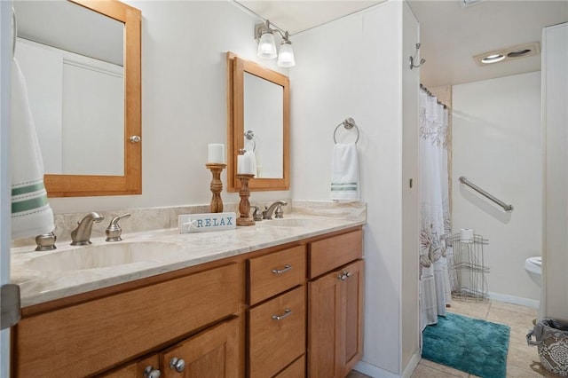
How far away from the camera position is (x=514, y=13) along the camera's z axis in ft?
6.31

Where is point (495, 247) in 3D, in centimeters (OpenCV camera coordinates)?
(213, 59, 307)

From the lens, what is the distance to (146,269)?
30.1 inches

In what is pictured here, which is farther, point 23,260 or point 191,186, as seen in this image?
point 191,186

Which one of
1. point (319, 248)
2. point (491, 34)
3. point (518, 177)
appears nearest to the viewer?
point (319, 248)

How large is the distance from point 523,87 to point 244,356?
3460 mm

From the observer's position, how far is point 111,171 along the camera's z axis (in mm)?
1248

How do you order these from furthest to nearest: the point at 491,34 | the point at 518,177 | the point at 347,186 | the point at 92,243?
the point at 518,177 > the point at 491,34 > the point at 347,186 > the point at 92,243

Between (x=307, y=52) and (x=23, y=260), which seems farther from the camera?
(x=307, y=52)

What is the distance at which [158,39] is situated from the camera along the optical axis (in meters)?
1.41

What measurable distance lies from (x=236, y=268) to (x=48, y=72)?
0.97m

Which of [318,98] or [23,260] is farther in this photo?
[318,98]

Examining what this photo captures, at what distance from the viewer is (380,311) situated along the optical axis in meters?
1.79

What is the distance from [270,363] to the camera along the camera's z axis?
1153 millimetres

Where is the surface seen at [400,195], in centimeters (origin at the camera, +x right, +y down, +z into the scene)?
(66, 4, 173)

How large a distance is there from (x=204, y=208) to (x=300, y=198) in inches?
30.7

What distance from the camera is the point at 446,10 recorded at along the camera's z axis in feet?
6.15

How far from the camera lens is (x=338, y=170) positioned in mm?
1862

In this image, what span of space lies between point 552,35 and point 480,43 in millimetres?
415

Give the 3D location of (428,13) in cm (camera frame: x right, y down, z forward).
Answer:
(91, -110, 191)

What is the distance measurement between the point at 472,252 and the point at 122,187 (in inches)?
131

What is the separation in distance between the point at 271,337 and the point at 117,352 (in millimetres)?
595

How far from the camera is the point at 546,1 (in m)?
1.80
